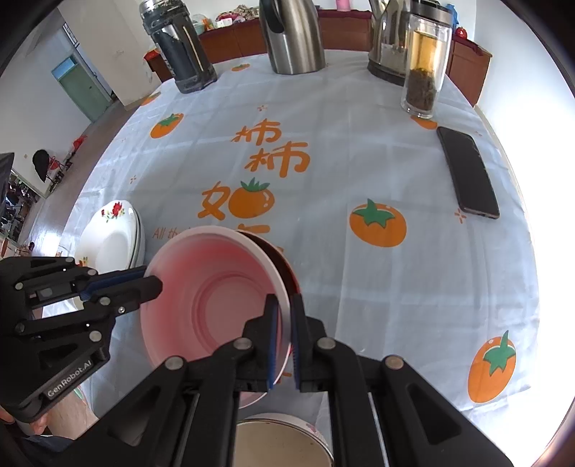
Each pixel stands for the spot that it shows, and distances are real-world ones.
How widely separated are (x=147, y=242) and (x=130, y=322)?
116 mm

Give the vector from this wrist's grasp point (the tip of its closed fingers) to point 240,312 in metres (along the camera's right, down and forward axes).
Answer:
(-0.034, 0.016, 0.037)

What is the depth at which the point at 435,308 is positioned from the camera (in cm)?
17.3

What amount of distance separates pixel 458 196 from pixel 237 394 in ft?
0.987

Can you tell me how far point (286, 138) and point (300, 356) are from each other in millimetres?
293

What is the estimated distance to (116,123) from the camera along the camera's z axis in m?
2.645

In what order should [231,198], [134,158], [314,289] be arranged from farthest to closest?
[134,158] > [231,198] > [314,289]

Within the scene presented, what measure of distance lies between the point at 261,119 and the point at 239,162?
0.341 ft

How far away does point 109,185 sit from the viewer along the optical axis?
14.41 inches

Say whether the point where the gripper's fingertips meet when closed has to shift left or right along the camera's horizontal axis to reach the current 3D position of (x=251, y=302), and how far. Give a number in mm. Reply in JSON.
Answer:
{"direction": "left", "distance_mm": 25}

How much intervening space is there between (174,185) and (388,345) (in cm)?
34.8

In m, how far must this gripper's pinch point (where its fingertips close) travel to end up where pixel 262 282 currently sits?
0.035

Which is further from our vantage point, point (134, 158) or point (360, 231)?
point (134, 158)

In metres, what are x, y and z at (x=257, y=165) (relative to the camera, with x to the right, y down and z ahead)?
(-0.032, -0.107, 0.281)

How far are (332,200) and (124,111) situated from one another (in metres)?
4.709

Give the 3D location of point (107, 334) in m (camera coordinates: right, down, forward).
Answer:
(-0.092, 0.047, 0.082)

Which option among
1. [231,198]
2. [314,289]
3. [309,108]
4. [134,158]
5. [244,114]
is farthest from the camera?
[134,158]

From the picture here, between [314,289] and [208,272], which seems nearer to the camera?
[208,272]

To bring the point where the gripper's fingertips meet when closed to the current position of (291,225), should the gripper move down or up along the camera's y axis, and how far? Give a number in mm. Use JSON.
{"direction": "up", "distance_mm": 58}

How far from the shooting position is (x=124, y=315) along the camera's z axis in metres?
0.236

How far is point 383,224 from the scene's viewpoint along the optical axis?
0.217 metres

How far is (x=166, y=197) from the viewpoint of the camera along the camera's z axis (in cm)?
29.7

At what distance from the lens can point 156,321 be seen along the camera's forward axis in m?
0.139

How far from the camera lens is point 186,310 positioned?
0.163 metres

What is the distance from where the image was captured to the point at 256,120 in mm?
327

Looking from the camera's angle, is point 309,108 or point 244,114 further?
point 244,114

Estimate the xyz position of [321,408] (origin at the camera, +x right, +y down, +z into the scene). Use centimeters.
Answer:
(3.7, 15.0, 15.9)
